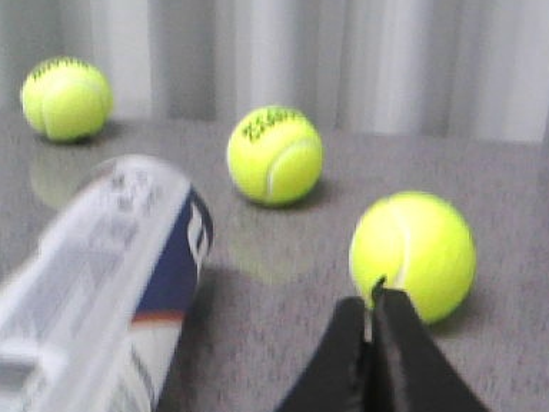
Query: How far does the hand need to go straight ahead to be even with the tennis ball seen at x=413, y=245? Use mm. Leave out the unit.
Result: 214
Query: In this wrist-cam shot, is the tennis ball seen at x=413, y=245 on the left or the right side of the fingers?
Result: right
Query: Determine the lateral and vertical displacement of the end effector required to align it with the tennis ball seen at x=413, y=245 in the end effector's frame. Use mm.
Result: right: 22 and down: 95
